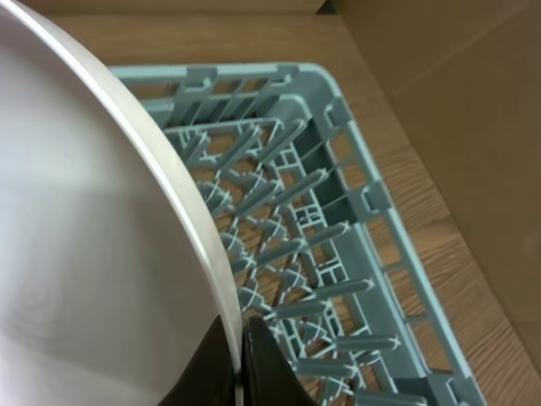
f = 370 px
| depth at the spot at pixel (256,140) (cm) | 36.6 |
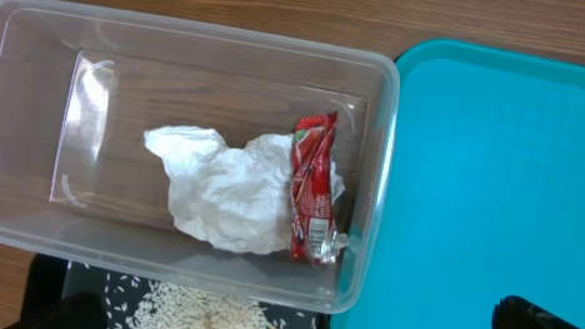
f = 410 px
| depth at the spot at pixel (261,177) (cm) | 34.7 |
